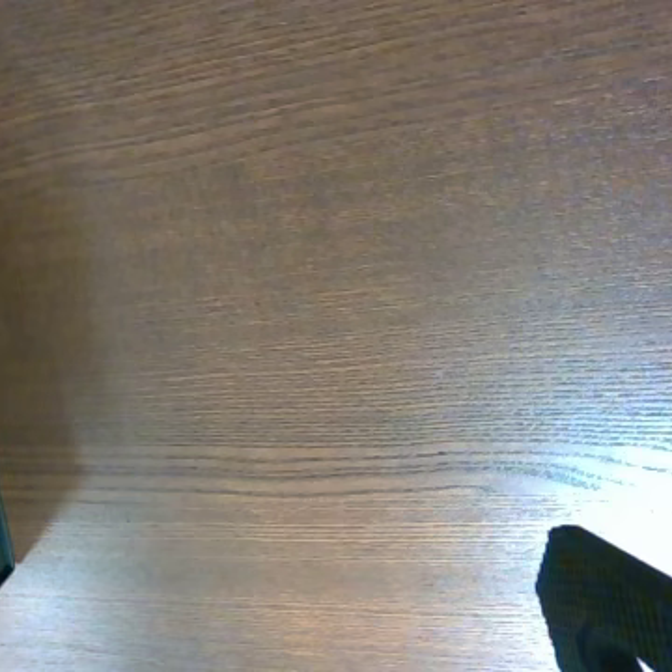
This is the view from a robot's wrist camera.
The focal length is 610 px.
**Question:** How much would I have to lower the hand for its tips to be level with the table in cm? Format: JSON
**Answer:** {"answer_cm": 18.9}

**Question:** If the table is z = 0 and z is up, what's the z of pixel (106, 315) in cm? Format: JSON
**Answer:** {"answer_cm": 0.0}

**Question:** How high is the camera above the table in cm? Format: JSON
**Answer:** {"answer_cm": 26.7}

